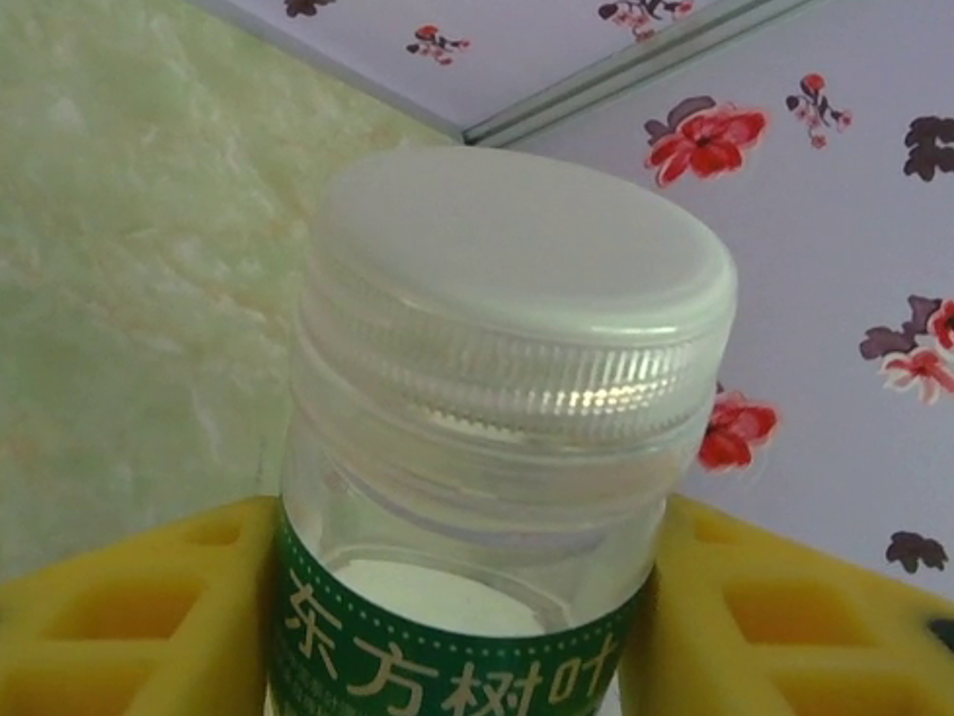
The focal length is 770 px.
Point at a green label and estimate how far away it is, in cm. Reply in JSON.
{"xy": [350, 660], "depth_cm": 7.2}
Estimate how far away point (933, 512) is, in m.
0.608
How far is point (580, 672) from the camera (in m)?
0.073
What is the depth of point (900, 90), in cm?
66.2
